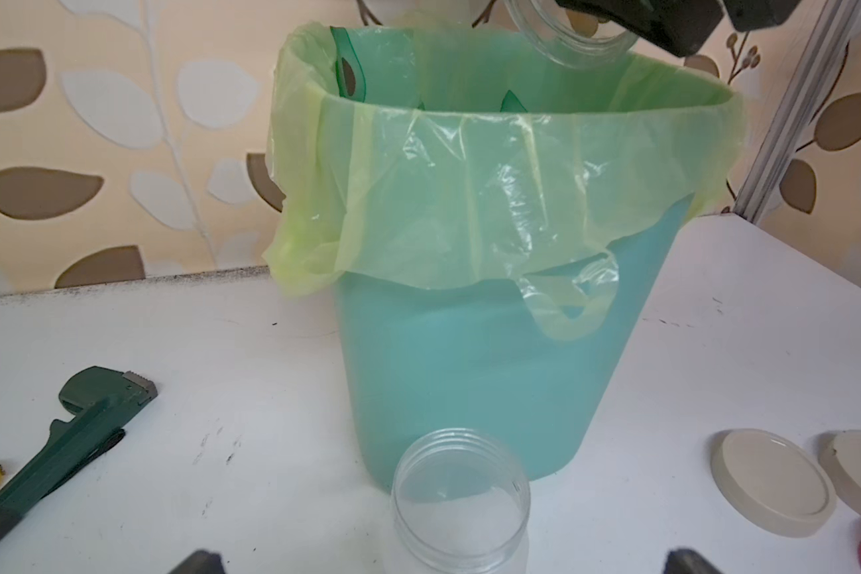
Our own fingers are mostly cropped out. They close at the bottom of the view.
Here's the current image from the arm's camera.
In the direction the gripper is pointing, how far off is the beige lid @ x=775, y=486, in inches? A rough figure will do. 7 in.
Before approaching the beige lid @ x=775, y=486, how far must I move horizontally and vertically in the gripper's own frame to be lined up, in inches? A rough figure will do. 10 in right; 7 in down.
